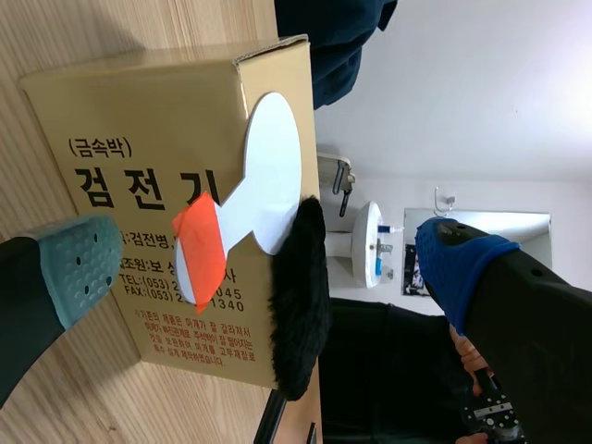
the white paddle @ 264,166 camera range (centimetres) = 15
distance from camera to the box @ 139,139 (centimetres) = 14
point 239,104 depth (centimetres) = 13
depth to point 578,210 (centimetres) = 226
